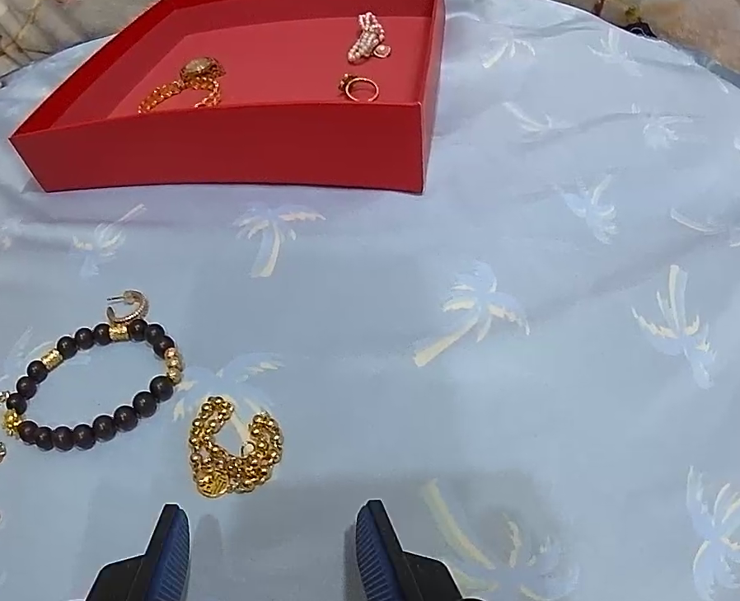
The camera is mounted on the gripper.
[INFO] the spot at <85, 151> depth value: 0.247 m
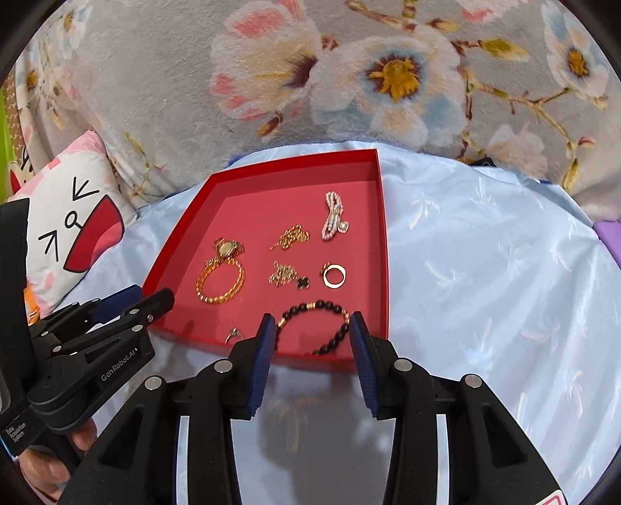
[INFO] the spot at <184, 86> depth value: 0.258 m
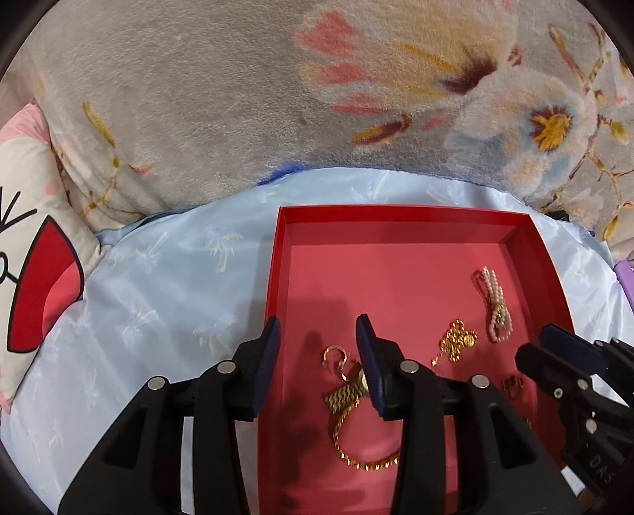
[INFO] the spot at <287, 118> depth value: 0.188 m
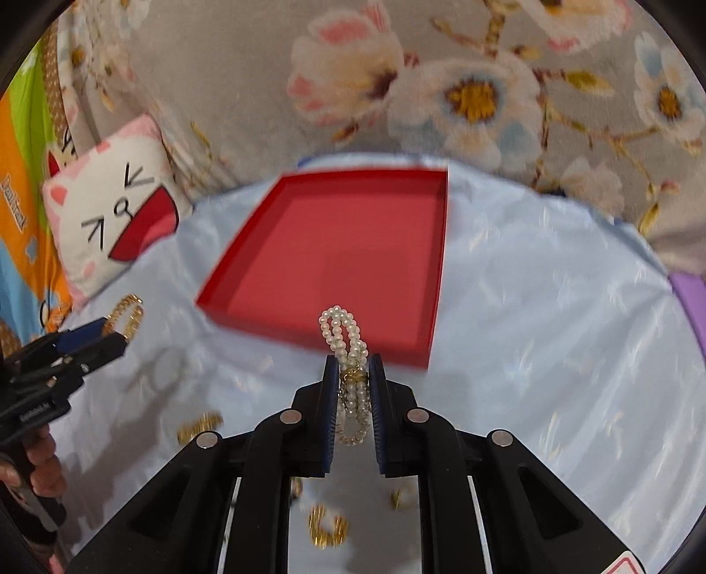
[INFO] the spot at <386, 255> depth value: 0.304 m
